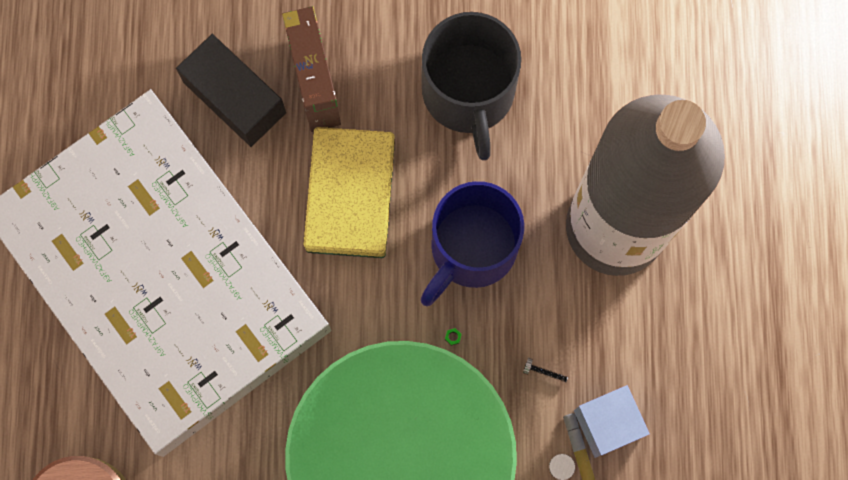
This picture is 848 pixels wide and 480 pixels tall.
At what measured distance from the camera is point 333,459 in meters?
1.154

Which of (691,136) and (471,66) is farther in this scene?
(471,66)

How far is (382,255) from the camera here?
1.188 meters

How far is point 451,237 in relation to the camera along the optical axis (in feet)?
3.940

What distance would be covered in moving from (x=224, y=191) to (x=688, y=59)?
0.425 metres

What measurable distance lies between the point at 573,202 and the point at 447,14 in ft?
0.724

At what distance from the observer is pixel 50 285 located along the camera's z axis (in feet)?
3.788

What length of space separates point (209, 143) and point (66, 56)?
15.2 centimetres

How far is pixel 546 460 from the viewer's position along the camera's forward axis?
3.826ft

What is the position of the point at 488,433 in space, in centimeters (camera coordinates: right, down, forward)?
(5.3, 15.9, 114.3)

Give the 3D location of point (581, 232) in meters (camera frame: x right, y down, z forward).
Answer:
(0.128, -0.006, 1.135)

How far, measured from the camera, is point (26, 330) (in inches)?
46.74

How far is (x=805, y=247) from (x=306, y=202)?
43.3 centimetres

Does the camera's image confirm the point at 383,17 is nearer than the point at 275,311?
No

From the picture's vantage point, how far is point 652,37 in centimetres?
124.4

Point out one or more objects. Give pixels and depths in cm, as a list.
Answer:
- block (611, 421): 113.0 cm
- bottle (644, 183): 95.2 cm

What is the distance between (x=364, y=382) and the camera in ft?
3.792

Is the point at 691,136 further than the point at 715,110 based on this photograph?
No
